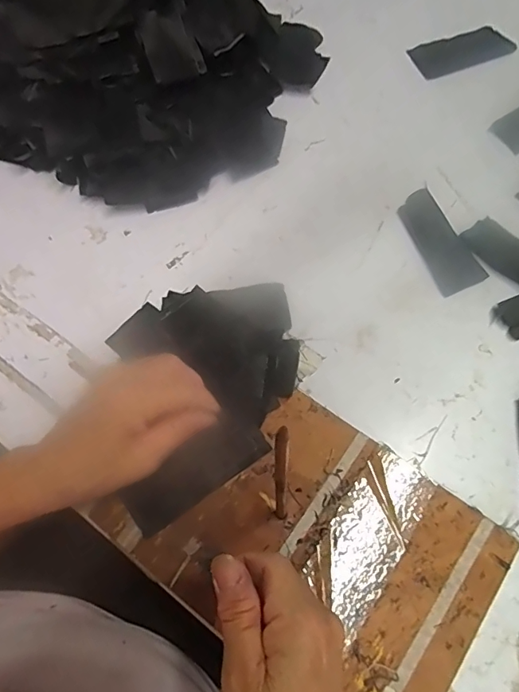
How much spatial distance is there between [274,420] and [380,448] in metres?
0.087

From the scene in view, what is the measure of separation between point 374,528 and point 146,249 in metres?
0.326

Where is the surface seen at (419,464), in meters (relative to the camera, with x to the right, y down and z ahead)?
(0.128, 0.095, 0.365)

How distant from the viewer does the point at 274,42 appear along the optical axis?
544 mm

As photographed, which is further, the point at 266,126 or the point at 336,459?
the point at 266,126

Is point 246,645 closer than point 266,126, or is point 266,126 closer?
point 246,645

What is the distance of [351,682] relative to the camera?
0.301m

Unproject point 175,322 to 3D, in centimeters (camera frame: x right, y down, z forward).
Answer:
(-7.6, -2.1, 41.6)

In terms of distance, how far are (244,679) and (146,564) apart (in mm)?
152

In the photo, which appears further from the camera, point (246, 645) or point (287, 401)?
point (287, 401)

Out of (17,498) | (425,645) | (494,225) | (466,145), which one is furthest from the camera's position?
(466,145)

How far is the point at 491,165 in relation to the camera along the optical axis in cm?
48.5

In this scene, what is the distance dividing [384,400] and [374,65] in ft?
1.370

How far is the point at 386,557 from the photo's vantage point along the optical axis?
12.90 inches

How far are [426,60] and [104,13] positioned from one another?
0.365 meters

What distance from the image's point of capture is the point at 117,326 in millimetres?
427

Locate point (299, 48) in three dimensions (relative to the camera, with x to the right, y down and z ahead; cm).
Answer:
(4.8, -35.2, 55.0)

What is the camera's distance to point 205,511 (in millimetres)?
348

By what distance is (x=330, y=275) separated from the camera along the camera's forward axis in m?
0.440

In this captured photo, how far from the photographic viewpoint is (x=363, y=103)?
533mm

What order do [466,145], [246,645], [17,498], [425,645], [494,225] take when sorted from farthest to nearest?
[466,145], [494,225], [425,645], [17,498], [246,645]

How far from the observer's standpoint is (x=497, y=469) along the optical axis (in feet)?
1.186
